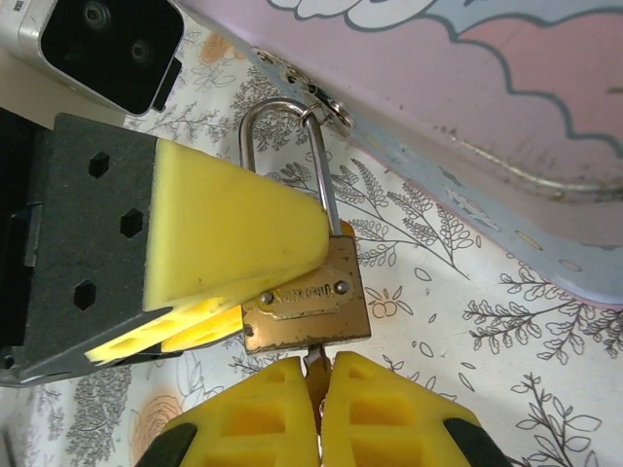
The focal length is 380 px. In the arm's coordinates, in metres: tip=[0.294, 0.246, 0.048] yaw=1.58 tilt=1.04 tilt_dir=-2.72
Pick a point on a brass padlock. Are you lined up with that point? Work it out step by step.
Brass padlock: at (316, 308)
Where the gripper would land if lowered vertically: (383, 387)
Error right in the picture ≈ 0.007 m (measured parallel to the ground, though from here the point appears left of the landing spot)
Error up in the picture ≈ 0.013 m
Picture right, in the arm's axes = (cos(yaw), sin(yaw)) = (cos(1.58), sin(1.58)) = (-0.009, 1.000)
Picture up, in the arm's axes = (-sin(yaw), cos(yaw)) = (-1.000, -0.009)
Move = error right × picture right + error up × picture up = 0.007 × (-0.009, 1.000) + 0.013 × (-1.000, -0.009) = (-0.013, 0.007) m
New position = tip + move = (0.294, 0.246) + (-0.013, 0.007) = (0.281, 0.253) m
Length of the move = √((-0.013)² + 0.007²) = 0.015 m
Lined up (within 0.02 m)? 0.015 < 0.02, so yes
